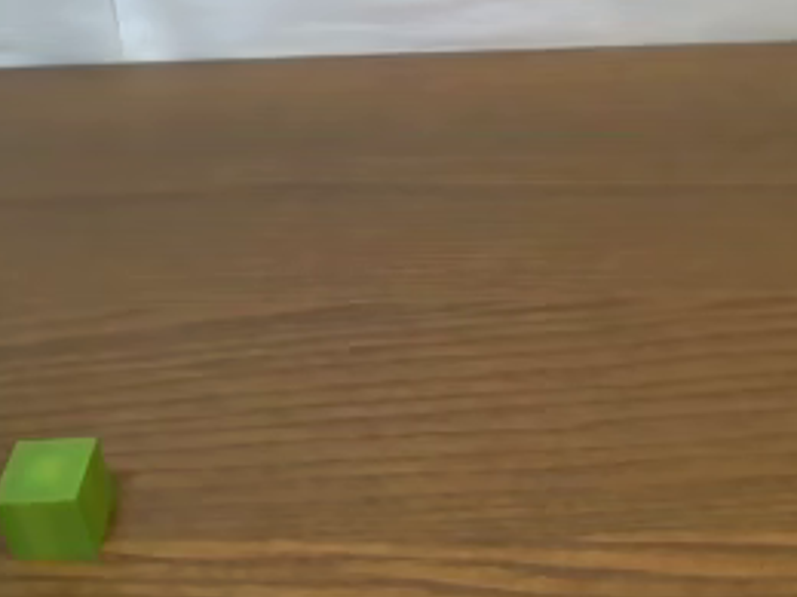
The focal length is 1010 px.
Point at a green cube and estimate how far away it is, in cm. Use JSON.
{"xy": [56, 488], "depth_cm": 30.9}
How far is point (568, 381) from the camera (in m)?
0.38
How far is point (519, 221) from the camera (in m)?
0.47
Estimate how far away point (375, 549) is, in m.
0.31
